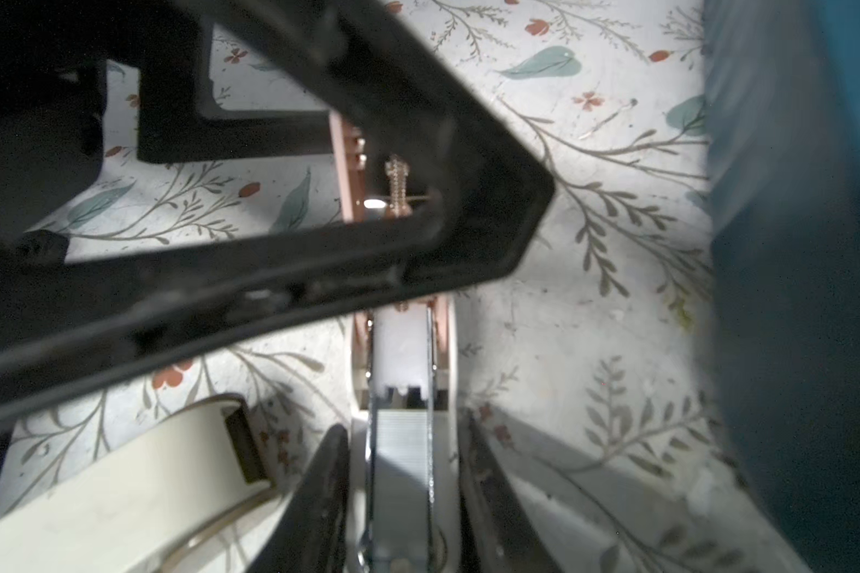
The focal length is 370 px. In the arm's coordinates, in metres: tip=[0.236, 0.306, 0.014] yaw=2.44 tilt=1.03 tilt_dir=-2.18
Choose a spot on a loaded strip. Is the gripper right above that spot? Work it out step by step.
Loaded strip: pixel (399, 457)
Going straight down, the gripper lands at: (401, 446)
Error right in the image ≈ 0.001 m
Error up in the image ≈ -0.003 m
Image right, in the arm's axes = (cos(yaw), sin(yaw)) = (cos(2.44), sin(2.44)) = (-0.764, 0.645)
Image up, in the arm's axes = (-sin(yaw), cos(yaw)) = (-0.645, -0.764)
Move = error right * image right + error up * image up = 0.001 * (-0.764, 0.645) + (-0.003) * (-0.645, -0.764) = (0.001, 0.003) m
Target = tip + move = (0.236, 0.306) + (0.001, 0.003) = (0.237, 0.309) m
Distance to move = sqrt(0.001^2 + 0.003^2) = 0.003 m
Lined up (within 0.02 m)? 0.003 < 0.02, so yes
